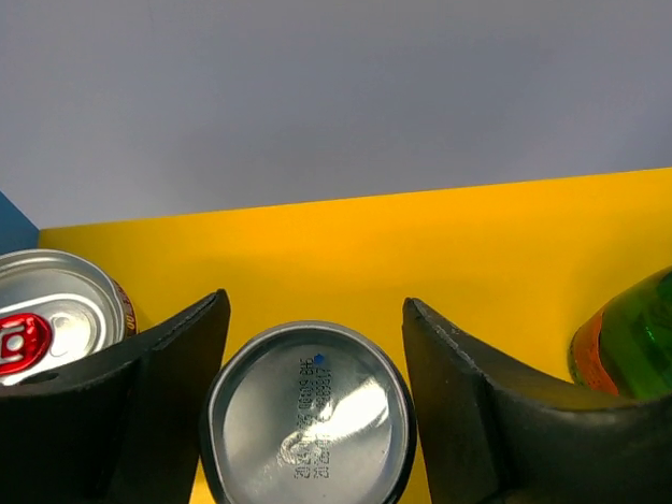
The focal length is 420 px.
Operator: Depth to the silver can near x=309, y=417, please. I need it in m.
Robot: 0.103 m.
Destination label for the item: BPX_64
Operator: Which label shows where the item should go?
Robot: BPX_64
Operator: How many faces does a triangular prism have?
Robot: A triangular prism has five faces.
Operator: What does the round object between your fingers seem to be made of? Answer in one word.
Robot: Metal
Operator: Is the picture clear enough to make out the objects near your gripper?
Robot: Yes, the picture is reasonably clear and well lit, though a little grainy.
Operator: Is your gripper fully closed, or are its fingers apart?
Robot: The fingers are apart, with a round metal object between them.
